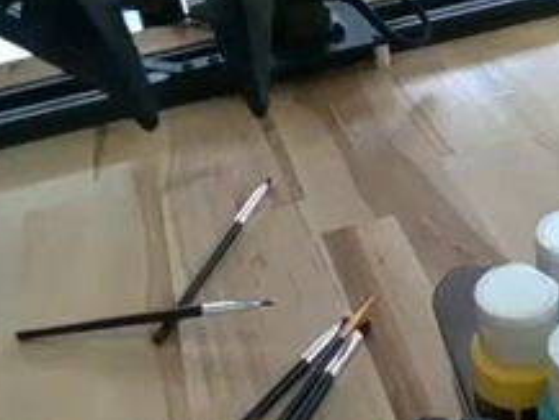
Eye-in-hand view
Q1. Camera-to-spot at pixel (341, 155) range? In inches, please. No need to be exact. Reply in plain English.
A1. Roughly 22 in from the viewpoint.

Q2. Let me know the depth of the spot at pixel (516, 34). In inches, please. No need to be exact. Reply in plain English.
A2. 27 in.

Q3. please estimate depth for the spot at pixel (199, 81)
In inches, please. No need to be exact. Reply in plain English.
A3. The spot at pixel (199, 81) sits about 27 in away.

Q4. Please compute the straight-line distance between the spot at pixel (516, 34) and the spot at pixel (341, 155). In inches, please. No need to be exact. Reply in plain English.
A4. Just about 9 in.

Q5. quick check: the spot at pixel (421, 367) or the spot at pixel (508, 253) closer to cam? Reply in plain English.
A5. That would be the spot at pixel (421, 367).

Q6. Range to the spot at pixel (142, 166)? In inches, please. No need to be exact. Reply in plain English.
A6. Depth: 24 in.

